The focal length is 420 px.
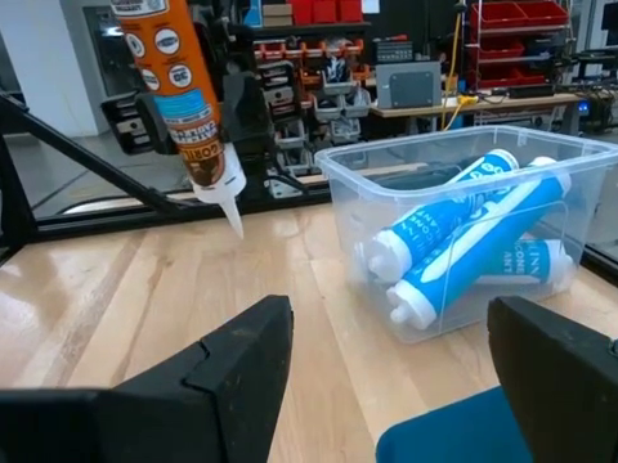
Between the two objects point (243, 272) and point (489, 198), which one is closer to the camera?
point (489, 198)

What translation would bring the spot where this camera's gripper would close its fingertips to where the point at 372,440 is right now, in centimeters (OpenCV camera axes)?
(2.3, 12.6, 17.6)

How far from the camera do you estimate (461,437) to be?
8.64 inches

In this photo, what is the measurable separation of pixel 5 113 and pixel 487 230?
659 millimetres

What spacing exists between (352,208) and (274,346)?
30.7cm

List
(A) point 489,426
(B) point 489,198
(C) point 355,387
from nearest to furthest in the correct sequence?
(A) point 489,426 → (C) point 355,387 → (B) point 489,198

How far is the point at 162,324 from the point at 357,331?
20.1 centimetres

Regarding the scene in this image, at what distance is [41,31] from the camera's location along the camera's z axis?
4512 millimetres

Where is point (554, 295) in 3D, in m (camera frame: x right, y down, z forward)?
(0.253, 0.066, 0.405)

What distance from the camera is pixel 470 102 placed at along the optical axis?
232.5cm

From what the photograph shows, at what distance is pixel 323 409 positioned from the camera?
314 mm

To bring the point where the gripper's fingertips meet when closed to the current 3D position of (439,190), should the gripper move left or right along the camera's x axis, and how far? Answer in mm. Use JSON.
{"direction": "right", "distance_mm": 72}

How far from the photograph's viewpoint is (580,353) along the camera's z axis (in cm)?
6.5

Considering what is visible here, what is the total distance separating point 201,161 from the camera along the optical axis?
0.360 meters

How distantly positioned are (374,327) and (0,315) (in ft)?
1.360

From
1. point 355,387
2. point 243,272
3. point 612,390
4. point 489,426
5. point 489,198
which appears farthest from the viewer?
point 243,272

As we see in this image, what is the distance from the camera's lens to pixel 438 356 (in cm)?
34.8

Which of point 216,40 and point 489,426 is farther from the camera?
point 216,40

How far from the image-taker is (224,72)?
1.353ft

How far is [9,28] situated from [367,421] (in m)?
5.566

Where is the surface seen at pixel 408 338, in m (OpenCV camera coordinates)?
(0.091, 0.097, 0.369)

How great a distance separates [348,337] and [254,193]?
39.3 centimetres

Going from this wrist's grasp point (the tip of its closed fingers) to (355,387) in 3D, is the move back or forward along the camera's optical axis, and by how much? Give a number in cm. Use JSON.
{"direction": "forward", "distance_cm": 22.2}

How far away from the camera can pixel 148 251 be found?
61.8 centimetres

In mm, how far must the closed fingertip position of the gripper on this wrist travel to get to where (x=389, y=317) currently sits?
291

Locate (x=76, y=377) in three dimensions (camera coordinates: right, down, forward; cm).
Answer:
(-20.1, 12.7, 38.1)

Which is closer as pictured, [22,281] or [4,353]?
[4,353]
